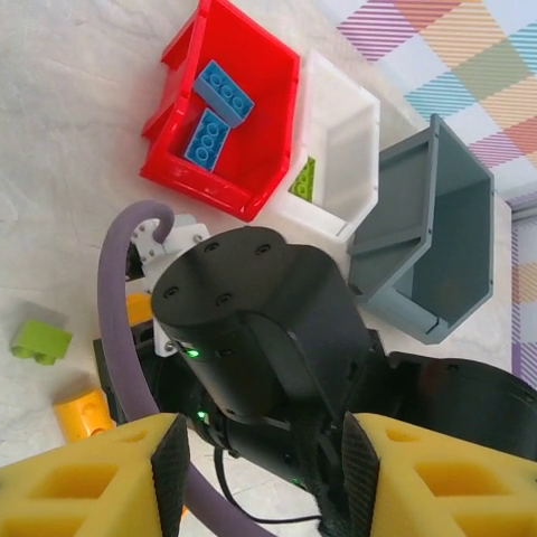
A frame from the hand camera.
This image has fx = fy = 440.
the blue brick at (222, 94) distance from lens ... 45.2 centimetres.
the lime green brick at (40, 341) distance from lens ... 29.9 centimetres.
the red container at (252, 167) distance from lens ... 45.4 centimetres.
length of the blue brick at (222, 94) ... 6.2 centimetres.
